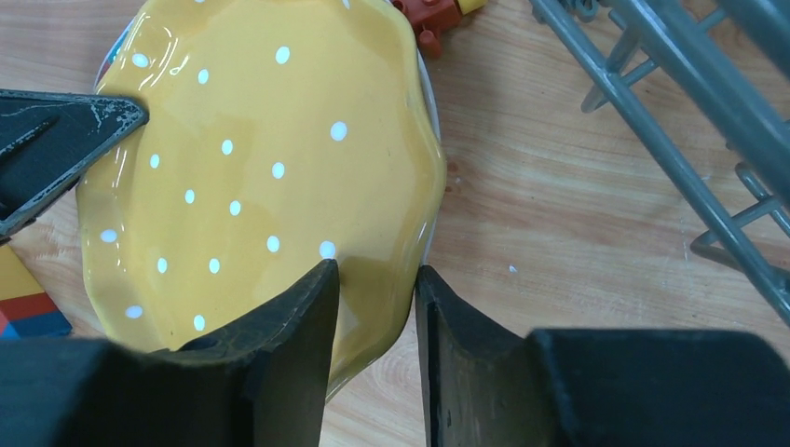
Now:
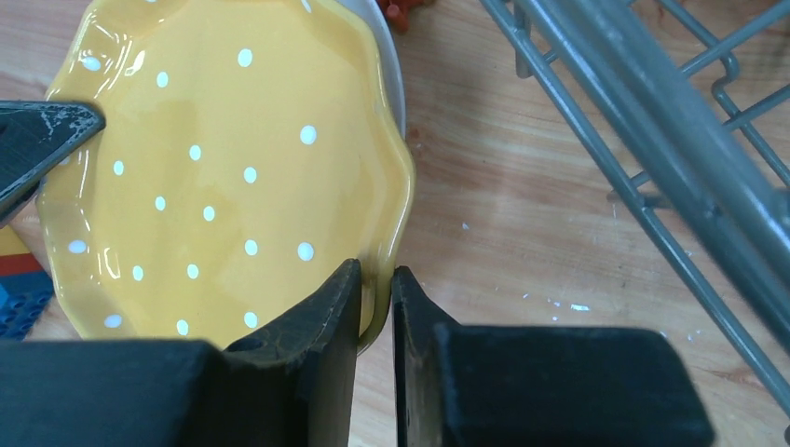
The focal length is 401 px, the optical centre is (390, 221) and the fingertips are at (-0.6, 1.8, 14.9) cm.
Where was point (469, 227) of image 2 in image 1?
[517, 270]
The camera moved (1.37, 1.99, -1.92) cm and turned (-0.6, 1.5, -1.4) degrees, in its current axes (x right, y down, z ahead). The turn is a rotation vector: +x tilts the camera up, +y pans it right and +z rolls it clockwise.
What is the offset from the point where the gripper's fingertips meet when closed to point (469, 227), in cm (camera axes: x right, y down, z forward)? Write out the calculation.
In image 1: (517, 270)
Lens distortion: small
Corrected for the turn = (517, 270) rotated by (0.6, -1.5, 1.4) degrees = (504, 268)
Parallax in y = 268 - 227 = 41 px
Pixels from centre = 268 - 221 = 47 px
Depth = (focal length * move down - pixels from centre * move ahead) / parallax = (401 * 1.99 - 47 * (-1.92)) / 41 = (797.99 - (-90.24)) / 41 = 888.23 / 41 = 21.7 cm
Right of the camera = (x - centre x) * depth / focal length = (469 - 390) * 21.7 / 401 = 4.3 cm
Down from the camera = (y - centre y) * depth / focal length = (227 - 221) * 21.7 / 401 = 0.3 cm
Offset = (right, down, depth) - fingertips = (4.3, 0.3, 21.7) - (-0.6, 1.8, 14.9) = (4.9, -1.5, 6.8) cm
Between the fingers? no
